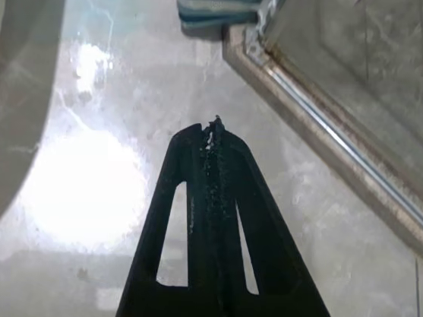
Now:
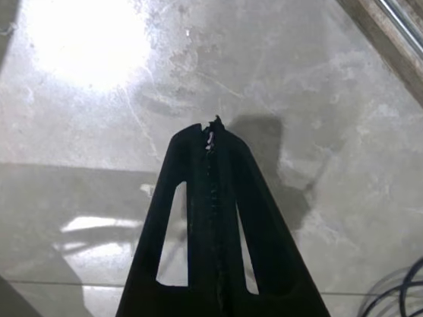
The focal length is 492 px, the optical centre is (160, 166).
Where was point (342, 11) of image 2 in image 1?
[294, 132]
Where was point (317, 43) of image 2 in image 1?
[277, 157]
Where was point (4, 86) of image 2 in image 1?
[27, 191]
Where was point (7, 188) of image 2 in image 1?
[21, 279]
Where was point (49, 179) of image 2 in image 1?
[59, 270]
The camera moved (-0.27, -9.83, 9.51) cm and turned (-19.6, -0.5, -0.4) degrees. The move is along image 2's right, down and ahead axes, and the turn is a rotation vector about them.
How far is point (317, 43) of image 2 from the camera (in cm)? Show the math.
Same point in image 1: (277, 157)
Lens distortion: small
Corrected for the turn = (277, 157) rotated by (19.6, 0.5, 0.4) degrees = (290, -19)
Disparity in y = -19 - 43 = -62 px
Pixels from centre = -19 - 166 = -185 px
Depth = (focal length · move down - pixels from centre · move ahead) / disparity = (492 · (-9.83) - (-185) · 9.51) / (-62) = (-4836.36 - (-1759.35)) / (-62) = -3077.01 / (-62) = 49.6 cm
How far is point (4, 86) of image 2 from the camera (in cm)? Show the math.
Same point in image 1: (27, 191)
Lens distortion: small
Corrected for the turn = (27, 191) rotated by (19.6, 0.5, 0.4) degrees = (26, 18)
Disparity in y = 18 - 86 = -68 px
Pixels from centre = 18 - 166 = -148 px
Depth = (focal length · move down - pixels from centre · move ahead) / disparity = (492 · (-9.83) - (-148) · 9.51) / (-68) = (-4836.36 - (-1407.48)) / (-68) = -3428.88 / (-68) = 50.4 cm
